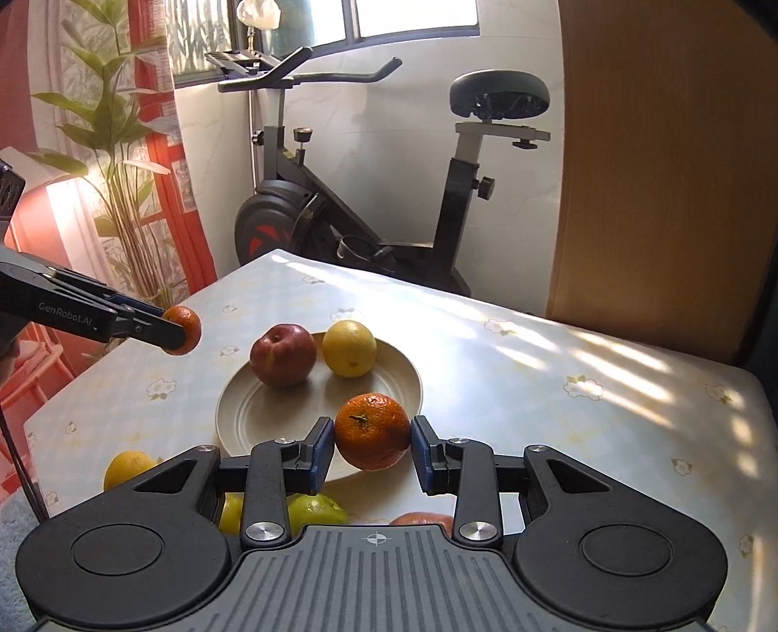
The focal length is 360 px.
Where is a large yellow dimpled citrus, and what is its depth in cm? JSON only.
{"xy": [349, 349], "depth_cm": 35.1}
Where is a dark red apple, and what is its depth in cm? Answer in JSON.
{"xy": [282, 359], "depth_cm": 34.1}
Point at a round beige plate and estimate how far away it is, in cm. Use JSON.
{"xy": [255, 413], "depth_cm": 34.8}
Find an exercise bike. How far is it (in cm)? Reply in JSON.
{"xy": [292, 211], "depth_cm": 102.4}
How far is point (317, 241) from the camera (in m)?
1.03
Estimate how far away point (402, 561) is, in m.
0.05
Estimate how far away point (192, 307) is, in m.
0.56
